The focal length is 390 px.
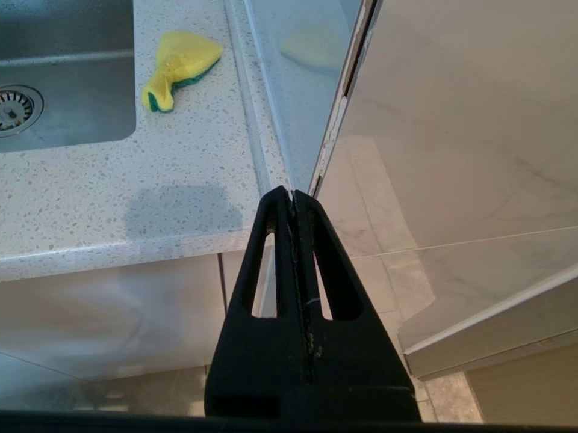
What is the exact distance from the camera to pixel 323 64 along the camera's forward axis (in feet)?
0.60

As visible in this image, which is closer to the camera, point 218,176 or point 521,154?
point 521,154

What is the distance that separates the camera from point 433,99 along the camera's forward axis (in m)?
0.18

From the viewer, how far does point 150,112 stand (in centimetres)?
34.2

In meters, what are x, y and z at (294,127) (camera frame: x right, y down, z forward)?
(0.003, -0.057, 0.253)

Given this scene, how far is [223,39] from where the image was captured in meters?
0.39

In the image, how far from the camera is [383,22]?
0.14 meters

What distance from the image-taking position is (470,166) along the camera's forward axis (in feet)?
0.78

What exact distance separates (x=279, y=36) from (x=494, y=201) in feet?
0.61

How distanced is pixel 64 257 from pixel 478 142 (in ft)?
0.95

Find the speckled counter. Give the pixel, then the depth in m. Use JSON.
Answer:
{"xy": [47, 192], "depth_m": 0.293}

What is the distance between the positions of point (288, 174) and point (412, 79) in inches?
5.04

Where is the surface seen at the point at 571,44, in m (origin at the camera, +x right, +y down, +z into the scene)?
(0.112, -0.068, 0.165)

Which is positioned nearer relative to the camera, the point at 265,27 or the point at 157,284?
the point at 265,27

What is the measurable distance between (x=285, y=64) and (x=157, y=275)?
225 mm

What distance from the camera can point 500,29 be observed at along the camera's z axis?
15.3 cm

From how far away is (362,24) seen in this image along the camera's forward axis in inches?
5.63

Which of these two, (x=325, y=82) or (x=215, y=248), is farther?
(x=215, y=248)
